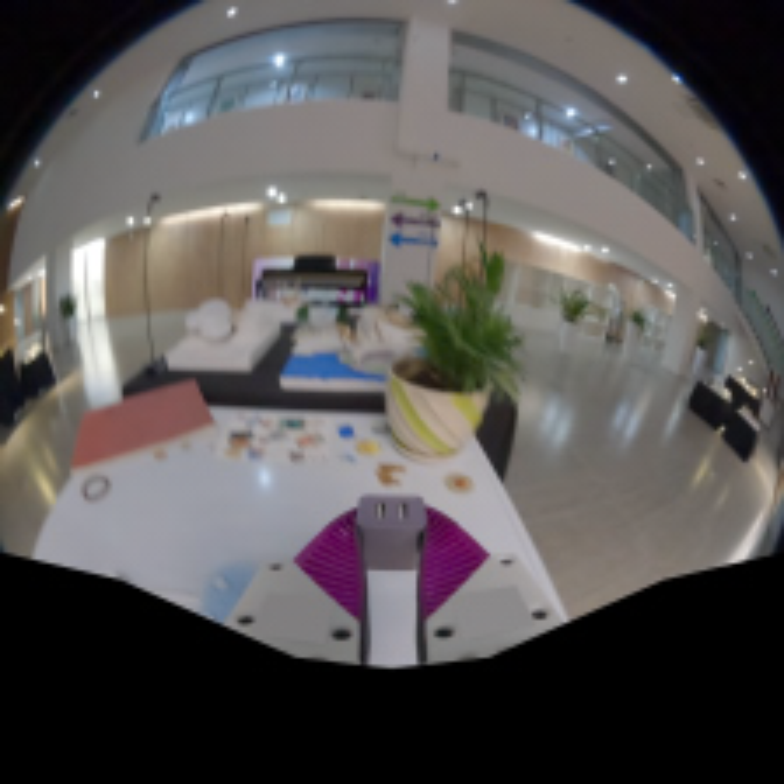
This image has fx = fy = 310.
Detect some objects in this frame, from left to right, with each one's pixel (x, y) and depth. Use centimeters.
1. black stand: [155, 365]; 80.8 cm
2. blue cloth: [323, 365]; 87.7 cm
3. potted green plant: [470, 348]; 44.0 cm
4. potted green plant: [575, 306]; 421.2 cm
5. potted green plant: [635, 327]; 471.4 cm

